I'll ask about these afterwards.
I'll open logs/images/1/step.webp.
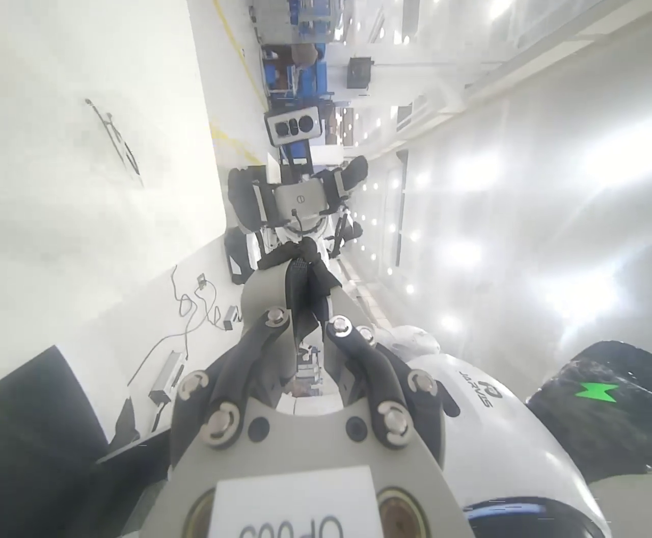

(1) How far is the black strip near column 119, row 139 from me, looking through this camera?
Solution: 32.3 cm
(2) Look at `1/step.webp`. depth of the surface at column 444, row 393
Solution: 39.3 cm
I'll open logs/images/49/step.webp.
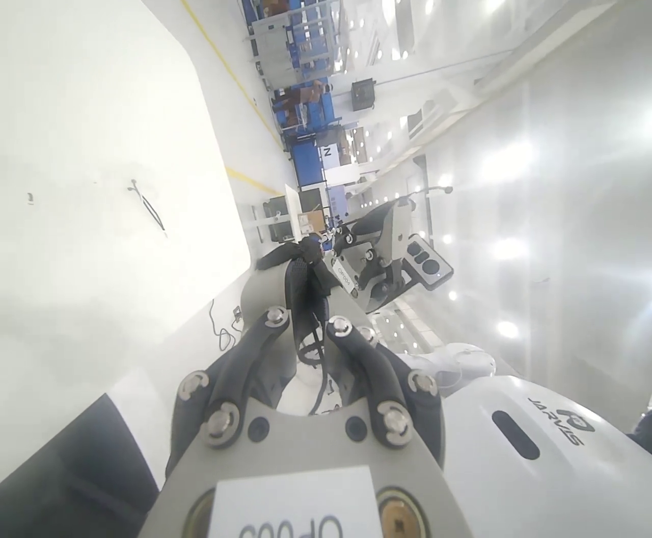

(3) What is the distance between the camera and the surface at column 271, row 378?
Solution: 8.7 cm
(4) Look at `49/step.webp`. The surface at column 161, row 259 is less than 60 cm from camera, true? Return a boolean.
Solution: True
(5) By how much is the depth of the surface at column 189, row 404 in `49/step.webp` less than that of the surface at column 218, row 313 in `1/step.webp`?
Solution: 215.8 cm
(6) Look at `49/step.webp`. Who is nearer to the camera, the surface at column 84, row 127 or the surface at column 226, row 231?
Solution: The surface at column 84, row 127
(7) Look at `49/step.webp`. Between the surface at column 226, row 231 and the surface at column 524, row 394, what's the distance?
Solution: 69.5 cm
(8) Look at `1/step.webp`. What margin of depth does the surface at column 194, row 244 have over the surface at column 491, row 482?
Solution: 22.6 cm
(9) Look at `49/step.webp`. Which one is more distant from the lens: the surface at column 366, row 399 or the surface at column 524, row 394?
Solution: The surface at column 524, row 394
